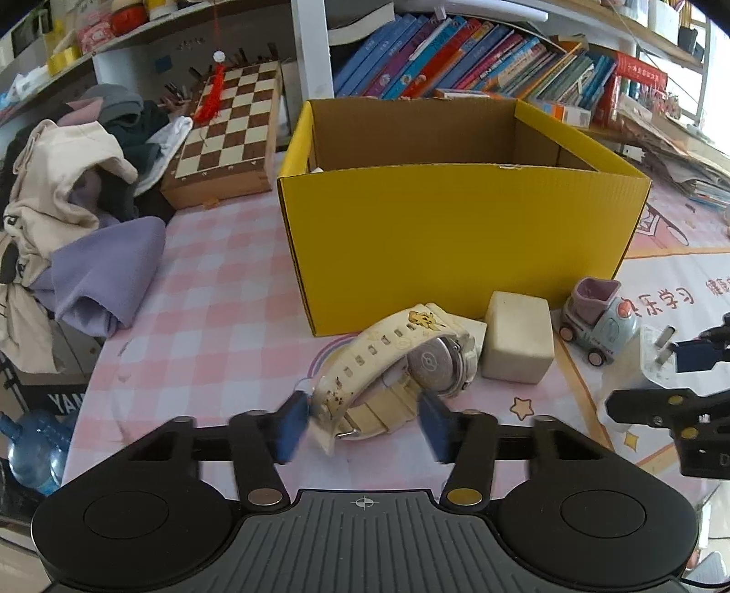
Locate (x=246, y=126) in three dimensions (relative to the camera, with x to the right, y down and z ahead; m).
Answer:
(-0.160, -0.251, 0.384)

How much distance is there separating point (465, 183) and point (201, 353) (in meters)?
0.208

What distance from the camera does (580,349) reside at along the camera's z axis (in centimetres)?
21.3

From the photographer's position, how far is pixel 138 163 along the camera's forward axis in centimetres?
33.4

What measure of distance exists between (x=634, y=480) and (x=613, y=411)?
0.112 metres

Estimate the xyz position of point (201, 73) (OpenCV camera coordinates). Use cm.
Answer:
(-38.8, -56.6, 58.1)

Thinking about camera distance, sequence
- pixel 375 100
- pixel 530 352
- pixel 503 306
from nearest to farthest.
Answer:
pixel 530 352
pixel 503 306
pixel 375 100

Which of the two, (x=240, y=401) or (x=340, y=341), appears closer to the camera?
(x=240, y=401)

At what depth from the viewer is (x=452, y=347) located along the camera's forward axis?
0.547 ft

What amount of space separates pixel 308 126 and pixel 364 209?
0.486 feet

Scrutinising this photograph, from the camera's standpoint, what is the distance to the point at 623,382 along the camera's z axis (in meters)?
0.136

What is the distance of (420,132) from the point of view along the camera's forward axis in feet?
1.069

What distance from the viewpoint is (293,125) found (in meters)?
0.549

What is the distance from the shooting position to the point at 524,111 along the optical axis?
291 millimetres

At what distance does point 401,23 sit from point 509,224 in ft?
1.718

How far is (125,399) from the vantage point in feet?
0.659

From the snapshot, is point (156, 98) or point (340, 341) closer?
point (340, 341)

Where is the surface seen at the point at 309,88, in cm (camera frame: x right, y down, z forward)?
(-8.8, -34.9, 43.6)

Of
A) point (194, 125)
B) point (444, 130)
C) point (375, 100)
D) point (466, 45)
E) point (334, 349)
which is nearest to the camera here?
point (334, 349)

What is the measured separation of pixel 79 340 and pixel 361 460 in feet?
3.244

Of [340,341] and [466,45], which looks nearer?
[340,341]

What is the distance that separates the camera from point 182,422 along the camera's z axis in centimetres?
8.7

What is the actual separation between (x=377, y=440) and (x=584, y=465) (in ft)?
0.436
